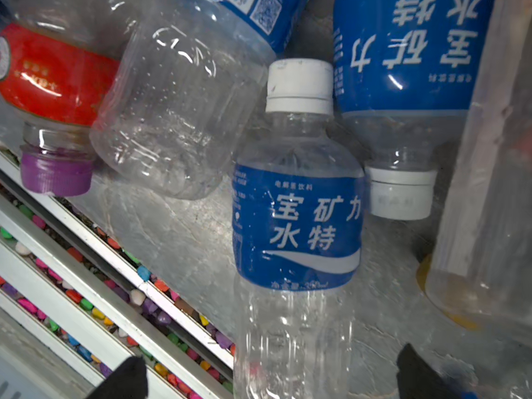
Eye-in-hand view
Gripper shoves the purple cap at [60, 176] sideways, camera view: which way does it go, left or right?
left

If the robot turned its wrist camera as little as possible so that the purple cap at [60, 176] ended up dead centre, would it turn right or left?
left

